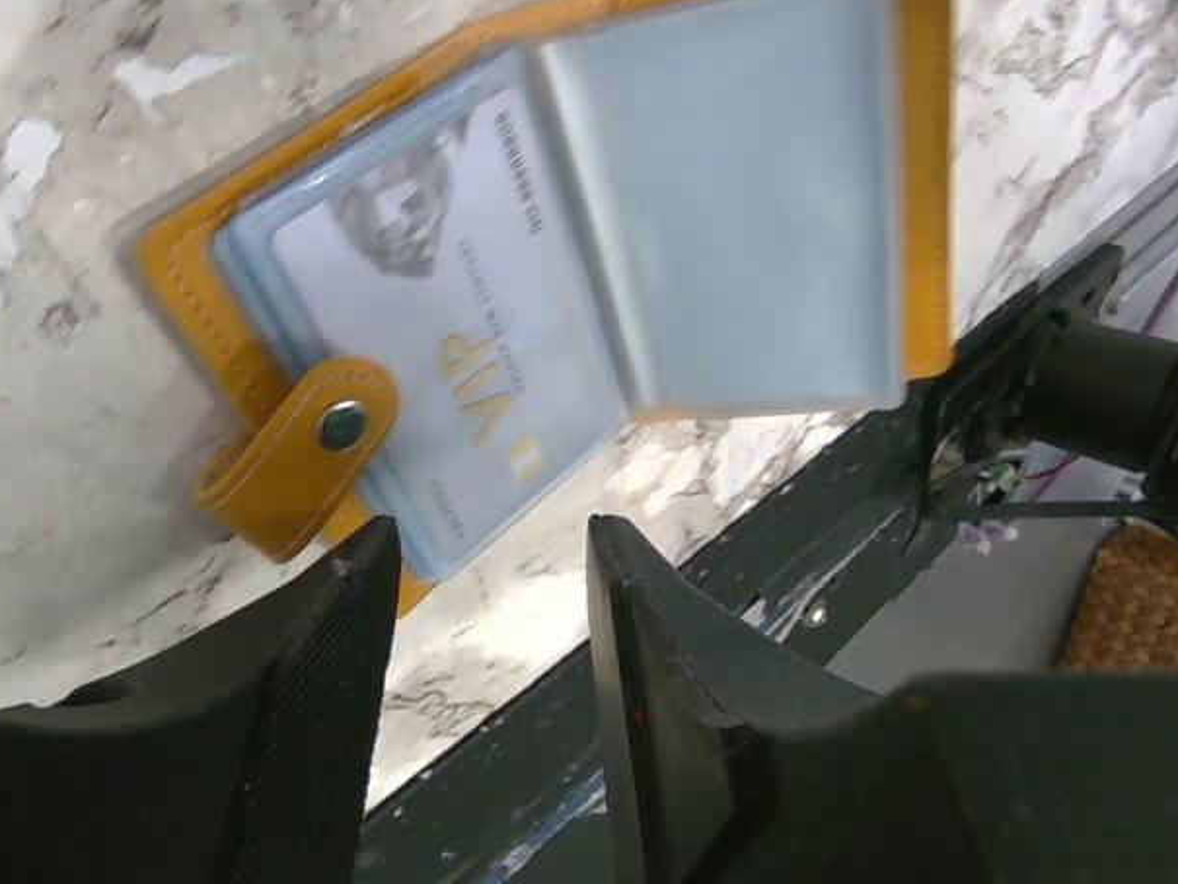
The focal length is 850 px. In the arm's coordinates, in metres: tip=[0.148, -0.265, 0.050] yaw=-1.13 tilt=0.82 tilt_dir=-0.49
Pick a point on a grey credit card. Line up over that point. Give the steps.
Grey credit card: pixel (448, 318)
Spot straight below the gripper: (404, 477)
Gap right in the image ≈ 0.011 m
Gap up in the image ≈ 0.031 m
Image right, in the arm's axes = (cos(yaw), sin(yaw)) = (cos(-1.13), sin(-1.13)) = (0.427, -0.904)
Image up, in the arm's axes = (-sin(yaw), cos(yaw)) = (0.904, 0.427)
Move = gap right × image right + gap up × image up = 0.011 × (0.427, -0.904) + 0.031 × (0.904, 0.427) = (0.033, 0.003) m
Target = tip + move = (0.148, -0.265) + (0.033, 0.003) = (0.181, -0.262) m
Length of the move = √(0.033² + 0.003²) = 0.033 m
Already lined up (within 0.02 m)? 0.033 ≥ 0.02, so no
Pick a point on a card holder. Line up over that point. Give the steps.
Card holder: pixel (715, 182)
Spot straight below the gripper: (404, 477)
Gap right in the image ≈ 0.061 m
Gap up in the image ≈ 0.054 m
Image right, in the arm's axes = (cos(yaw), sin(yaw)) = (cos(-1.13), sin(-1.13)) = (0.427, -0.904)
Image up, in the arm's axes = (-sin(yaw), cos(yaw)) = (0.904, 0.427)
Move = gap right × image right + gap up × image up = 0.061 × (0.427, -0.904) + 0.054 × (0.904, 0.427) = (0.075, -0.032) m
Target = tip + move = (0.148, -0.265) + (0.075, -0.032) = (0.223, -0.297) m
Length of the move = √(0.075² + (-0.032)²) = 0.082 m
Already lined up (within 0.02 m)? 0.082 ≥ 0.02, so no
